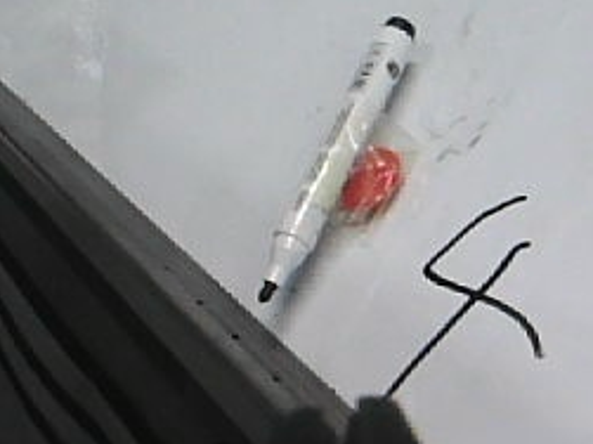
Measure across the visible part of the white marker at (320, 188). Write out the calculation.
Physical span ≈ 12.7 cm
Edge pixels: (264, 300), (405, 22)
Span in the image = sqrt((405 - 264)^2 + (300 - 22)^2) = 312 px
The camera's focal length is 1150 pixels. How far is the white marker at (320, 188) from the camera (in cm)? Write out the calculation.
Depth = focal length * physical span / span in the image = 1150 * 12.7 / 312 = 46.8 cm
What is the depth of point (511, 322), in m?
0.37
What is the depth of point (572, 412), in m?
0.33
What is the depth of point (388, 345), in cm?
39.0
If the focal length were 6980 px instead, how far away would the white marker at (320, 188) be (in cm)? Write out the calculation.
Depth = focal length * physical span / span in the image = 6980 * 12.7 / 312 = 284.1 cm
